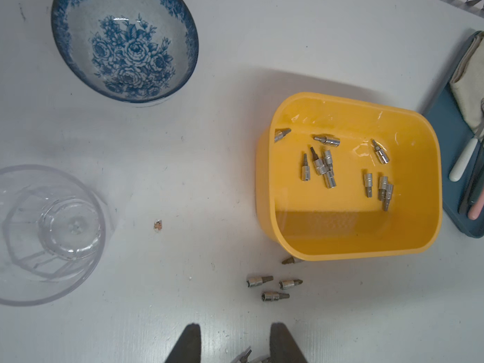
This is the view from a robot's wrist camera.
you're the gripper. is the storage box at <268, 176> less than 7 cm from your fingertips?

Nope

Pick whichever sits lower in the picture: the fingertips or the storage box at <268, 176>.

The fingertips

